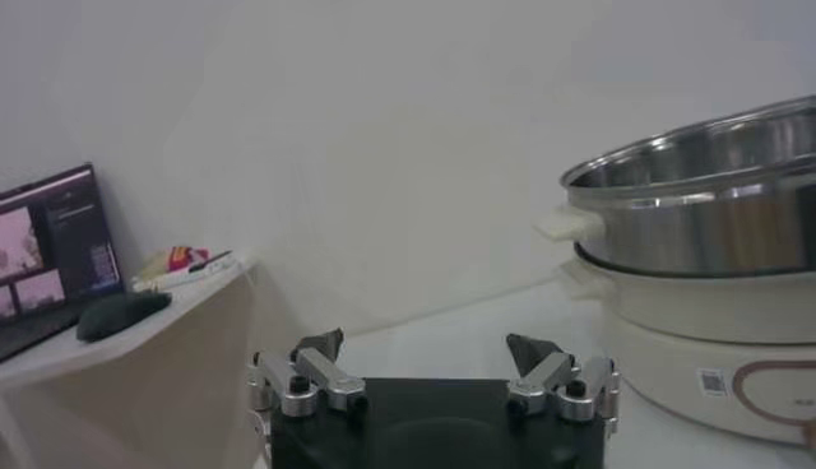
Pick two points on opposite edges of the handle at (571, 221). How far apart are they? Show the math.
Physical size ≈ 5.9 cm
Edges: (536, 228), (600, 216)
Size in the image = √((600 − 536)² + (228 − 216)²) = 65 px
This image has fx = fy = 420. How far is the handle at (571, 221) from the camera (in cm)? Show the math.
Distance = focal length × physical size / size in the image = 420 × 5.9 / 65 = 38.1 cm
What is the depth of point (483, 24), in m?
0.661
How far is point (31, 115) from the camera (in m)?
0.767
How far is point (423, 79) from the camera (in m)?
0.688
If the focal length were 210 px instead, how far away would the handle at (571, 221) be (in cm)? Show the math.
Distance = focal length × physical size / size in the image = 210 × 5.9 / 65 = 19.1 cm
